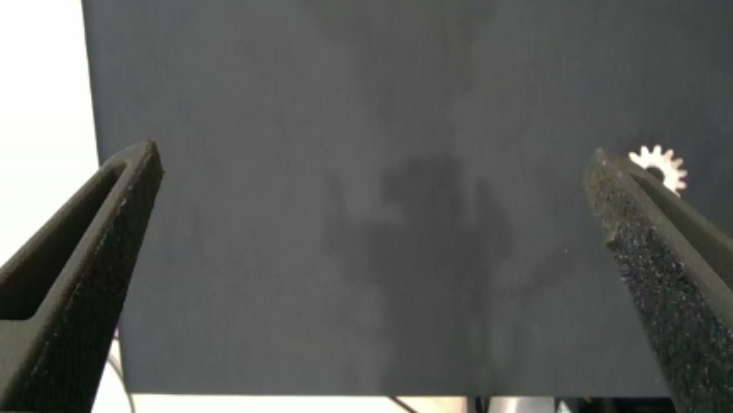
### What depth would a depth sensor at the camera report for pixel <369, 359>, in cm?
It's about 43.1 cm away.

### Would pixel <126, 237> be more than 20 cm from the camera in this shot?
no

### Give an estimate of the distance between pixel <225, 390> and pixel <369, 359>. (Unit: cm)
approx 12.2 cm

